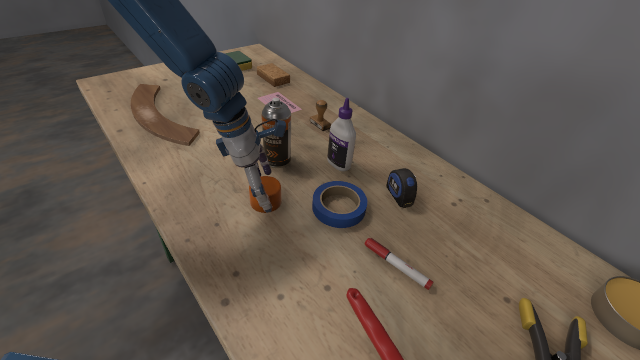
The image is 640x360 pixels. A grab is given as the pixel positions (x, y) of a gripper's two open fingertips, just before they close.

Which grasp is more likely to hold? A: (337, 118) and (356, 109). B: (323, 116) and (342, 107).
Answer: A

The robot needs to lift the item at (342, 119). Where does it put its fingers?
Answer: [[332, 111], [357, 115]]

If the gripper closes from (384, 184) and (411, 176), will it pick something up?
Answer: Yes

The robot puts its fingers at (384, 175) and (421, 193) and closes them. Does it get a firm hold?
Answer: Yes

